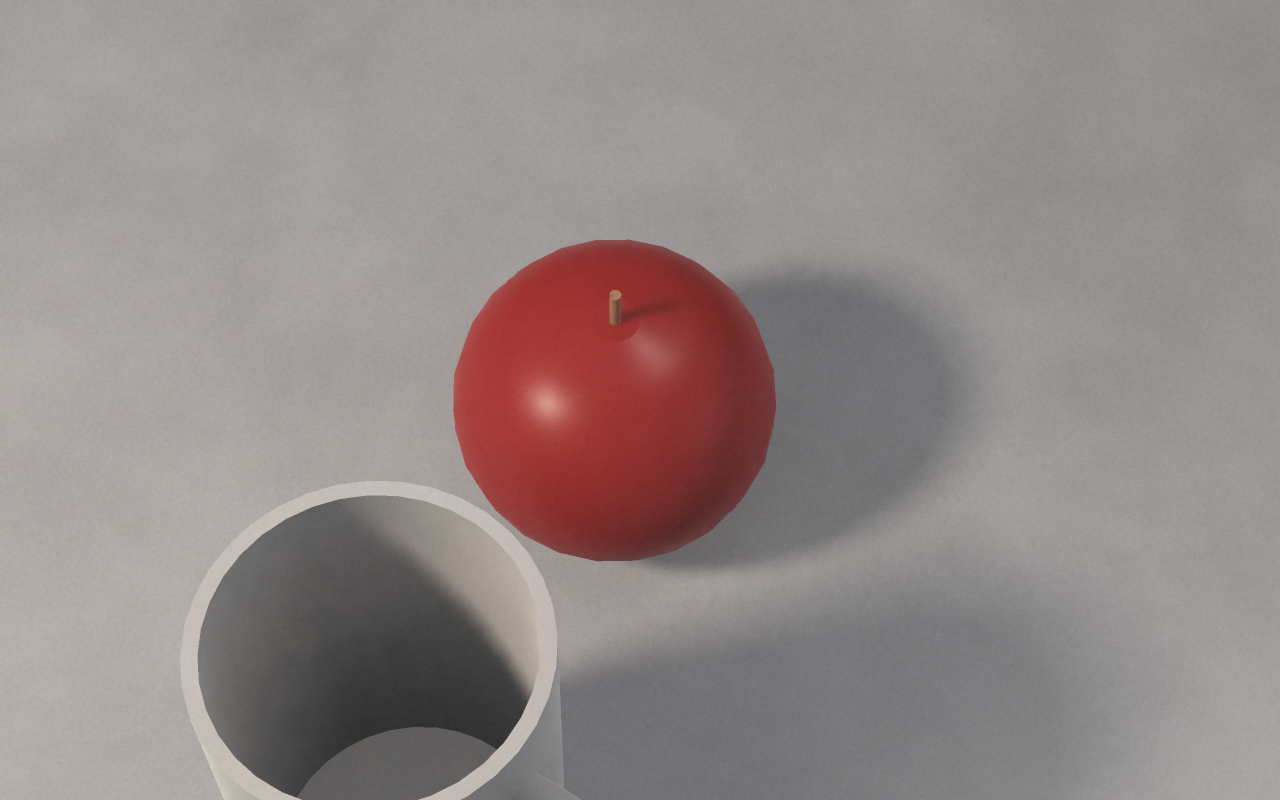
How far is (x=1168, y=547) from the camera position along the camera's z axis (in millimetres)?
529

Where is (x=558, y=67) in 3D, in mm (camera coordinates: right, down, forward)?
(-22, -90, 600)

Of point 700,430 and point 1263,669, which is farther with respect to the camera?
point 1263,669

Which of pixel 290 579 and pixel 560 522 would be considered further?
pixel 560 522

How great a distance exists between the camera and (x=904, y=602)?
521 millimetres

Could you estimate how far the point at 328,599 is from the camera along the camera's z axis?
1.425 feet

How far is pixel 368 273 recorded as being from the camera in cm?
56.5

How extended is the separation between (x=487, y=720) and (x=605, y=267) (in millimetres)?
102

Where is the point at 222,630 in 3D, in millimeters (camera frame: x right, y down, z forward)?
(-76, 42, 404)

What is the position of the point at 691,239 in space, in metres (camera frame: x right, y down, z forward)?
(0.013, -0.041, 0.572)

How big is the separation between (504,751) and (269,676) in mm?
79

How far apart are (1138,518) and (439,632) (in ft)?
0.591

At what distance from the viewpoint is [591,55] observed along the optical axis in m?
0.602

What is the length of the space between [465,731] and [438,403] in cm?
8.9

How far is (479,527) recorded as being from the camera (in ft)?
1.315

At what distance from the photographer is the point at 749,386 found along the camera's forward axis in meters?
0.487

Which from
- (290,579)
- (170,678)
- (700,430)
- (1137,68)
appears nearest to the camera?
(290,579)

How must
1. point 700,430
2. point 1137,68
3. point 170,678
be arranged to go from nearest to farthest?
1. point 700,430
2. point 170,678
3. point 1137,68

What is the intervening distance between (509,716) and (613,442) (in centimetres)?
6.2

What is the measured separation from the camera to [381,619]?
44.9 cm

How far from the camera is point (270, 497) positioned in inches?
20.96

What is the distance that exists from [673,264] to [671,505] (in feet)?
0.178
